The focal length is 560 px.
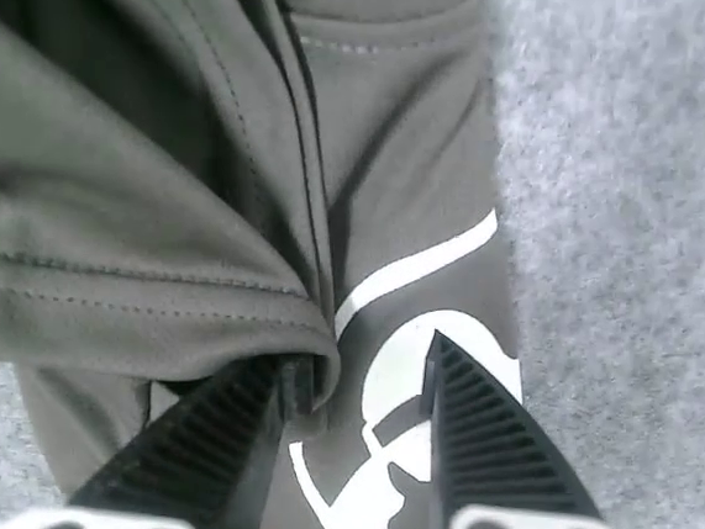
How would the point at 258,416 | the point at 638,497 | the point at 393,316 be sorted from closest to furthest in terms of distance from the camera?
the point at 258,416, the point at 393,316, the point at 638,497

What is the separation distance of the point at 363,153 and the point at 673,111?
72 millimetres

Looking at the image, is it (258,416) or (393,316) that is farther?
(393,316)

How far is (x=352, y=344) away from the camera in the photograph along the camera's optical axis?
126mm

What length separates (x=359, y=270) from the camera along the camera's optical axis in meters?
0.122

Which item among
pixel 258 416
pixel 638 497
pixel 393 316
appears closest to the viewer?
pixel 258 416

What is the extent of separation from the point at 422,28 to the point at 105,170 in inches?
2.62

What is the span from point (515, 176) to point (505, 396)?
5.2cm

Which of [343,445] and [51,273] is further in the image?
[343,445]

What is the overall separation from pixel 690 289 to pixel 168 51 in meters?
0.137

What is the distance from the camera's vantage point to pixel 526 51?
119mm

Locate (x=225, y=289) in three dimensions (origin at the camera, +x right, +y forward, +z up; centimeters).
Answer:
(-2.6, 11.2, -0.5)

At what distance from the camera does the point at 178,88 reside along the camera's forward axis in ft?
0.365

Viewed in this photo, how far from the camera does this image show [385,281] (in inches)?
4.80

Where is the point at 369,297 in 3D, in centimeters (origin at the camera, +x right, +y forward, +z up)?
(0.4, 12.3, -0.7)

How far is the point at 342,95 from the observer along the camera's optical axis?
111 millimetres

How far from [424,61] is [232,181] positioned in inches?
1.80

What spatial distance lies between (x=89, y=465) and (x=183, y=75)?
0.094m

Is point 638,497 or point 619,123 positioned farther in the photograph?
point 638,497

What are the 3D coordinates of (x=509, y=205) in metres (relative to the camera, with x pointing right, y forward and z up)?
(0.037, 0.132, 0.014)

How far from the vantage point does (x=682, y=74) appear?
123 mm

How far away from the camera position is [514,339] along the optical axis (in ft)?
0.432

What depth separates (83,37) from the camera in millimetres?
107
